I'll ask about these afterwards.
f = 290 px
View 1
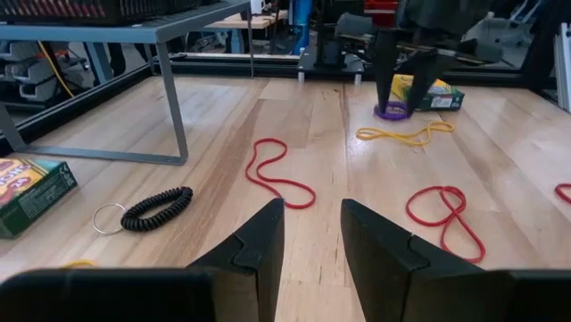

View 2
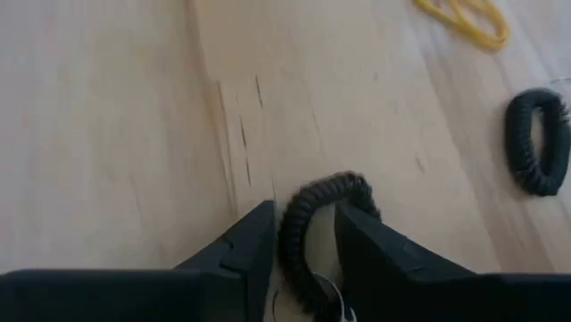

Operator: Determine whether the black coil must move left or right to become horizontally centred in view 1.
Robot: right
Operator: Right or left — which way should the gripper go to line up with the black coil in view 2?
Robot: right
